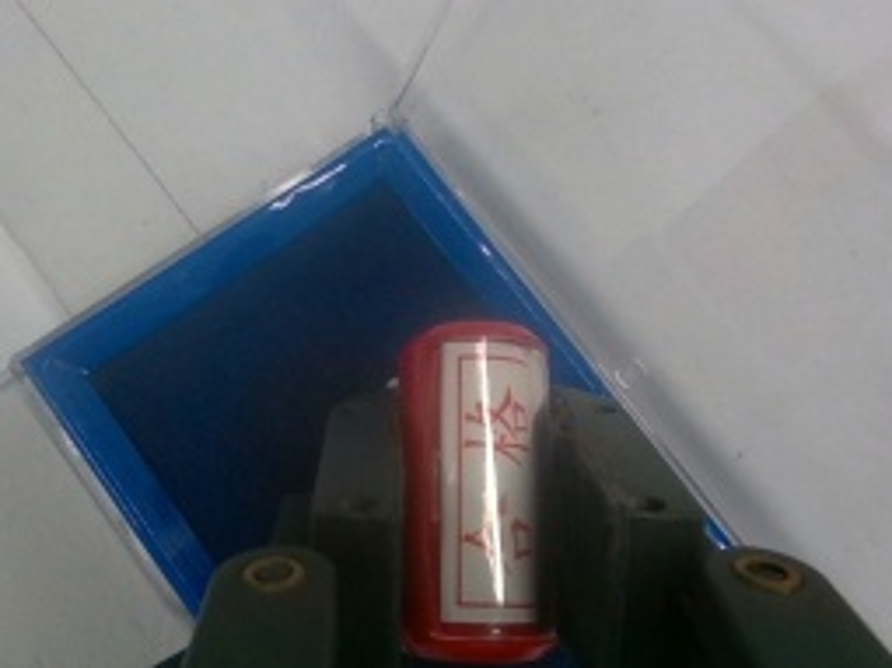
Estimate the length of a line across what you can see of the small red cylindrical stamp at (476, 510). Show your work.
Actual size ≈ 3.9 cm
Endpoints: (474, 323), (479, 658)
Size in the image = √((479 - 474)² + (658 - 323)²) = 335 px
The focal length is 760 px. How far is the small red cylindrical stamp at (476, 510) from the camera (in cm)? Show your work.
Distance from the camera = focal length × actual size / size in the image = 760 × 3.9 / 335 = 8.8 cm
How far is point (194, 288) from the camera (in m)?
0.137
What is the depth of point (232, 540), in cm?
13.0
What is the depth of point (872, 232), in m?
0.168
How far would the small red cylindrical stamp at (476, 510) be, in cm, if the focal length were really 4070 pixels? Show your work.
Distance from the camera = focal length × actual size / size in the image = 4070 × 3.9 / 335 = 47.4 cm
